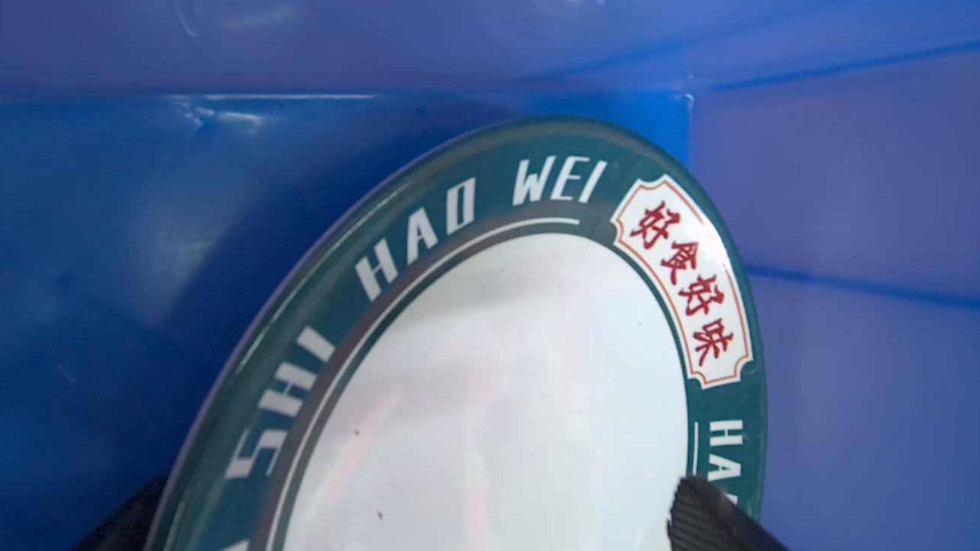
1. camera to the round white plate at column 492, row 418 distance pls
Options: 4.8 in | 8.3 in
4.8 in
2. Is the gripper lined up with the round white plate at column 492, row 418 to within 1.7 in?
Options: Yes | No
Yes
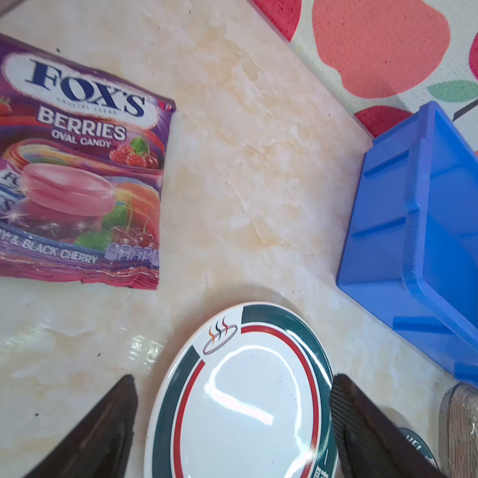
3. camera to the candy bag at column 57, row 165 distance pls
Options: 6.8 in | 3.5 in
6.8 in
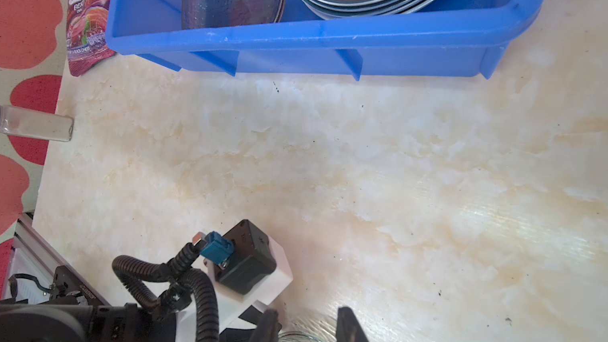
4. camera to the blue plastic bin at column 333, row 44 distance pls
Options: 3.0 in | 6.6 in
6.6 in
